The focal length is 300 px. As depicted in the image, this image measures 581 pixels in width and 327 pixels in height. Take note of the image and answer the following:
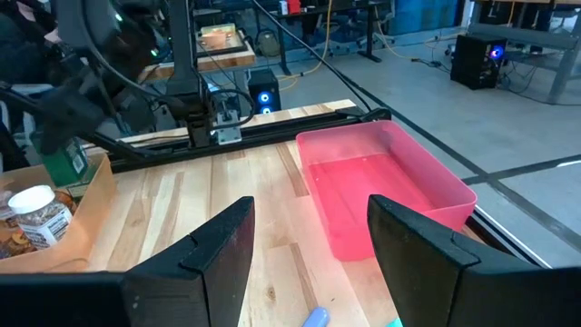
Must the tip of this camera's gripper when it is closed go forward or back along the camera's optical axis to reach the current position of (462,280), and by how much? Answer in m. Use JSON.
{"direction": "back", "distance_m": 0.047}

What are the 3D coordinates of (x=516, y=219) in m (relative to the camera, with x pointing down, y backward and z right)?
(0.268, -1.430, 1.108)

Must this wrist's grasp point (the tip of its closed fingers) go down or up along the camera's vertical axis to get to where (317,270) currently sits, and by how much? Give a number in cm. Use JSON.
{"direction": "down", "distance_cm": 11.8}

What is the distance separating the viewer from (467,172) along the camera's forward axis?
1.770m

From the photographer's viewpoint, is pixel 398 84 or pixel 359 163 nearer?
pixel 359 163

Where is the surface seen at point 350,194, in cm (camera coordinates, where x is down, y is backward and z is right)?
(5.2, -51.0, 10.4)

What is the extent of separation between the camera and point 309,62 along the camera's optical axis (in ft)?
13.738

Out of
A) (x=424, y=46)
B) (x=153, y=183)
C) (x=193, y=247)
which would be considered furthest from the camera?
(x=424, y=46)

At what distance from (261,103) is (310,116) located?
1.697 m

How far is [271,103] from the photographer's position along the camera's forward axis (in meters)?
2.425

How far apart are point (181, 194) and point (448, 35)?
4.864 m

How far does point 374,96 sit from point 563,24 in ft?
5.586

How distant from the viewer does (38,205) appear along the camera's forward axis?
37.8 cm

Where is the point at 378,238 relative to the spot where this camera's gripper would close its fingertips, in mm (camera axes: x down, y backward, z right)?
(8, 2, 21)

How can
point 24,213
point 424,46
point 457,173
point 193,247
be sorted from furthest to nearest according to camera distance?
point 424,46 > point 457,173 > point 24,213 > point 193,247

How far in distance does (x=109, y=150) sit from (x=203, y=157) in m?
0.187

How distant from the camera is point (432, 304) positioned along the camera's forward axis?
0.239 feet

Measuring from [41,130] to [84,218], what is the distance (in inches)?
5.53

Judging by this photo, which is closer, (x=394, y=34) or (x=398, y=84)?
(x=398, y=84)

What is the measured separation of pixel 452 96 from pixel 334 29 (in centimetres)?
203.7

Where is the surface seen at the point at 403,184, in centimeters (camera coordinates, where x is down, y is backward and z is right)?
(3.6, -52.0, 19.9)

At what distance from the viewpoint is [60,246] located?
37.8 cm

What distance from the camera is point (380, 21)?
4.286 m

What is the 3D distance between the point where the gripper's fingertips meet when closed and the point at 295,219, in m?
0.365

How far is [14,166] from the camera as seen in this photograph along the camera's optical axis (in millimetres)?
572

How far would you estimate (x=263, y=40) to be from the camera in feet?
12.858

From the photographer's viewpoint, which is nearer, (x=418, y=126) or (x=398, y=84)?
(x=418, y=126)
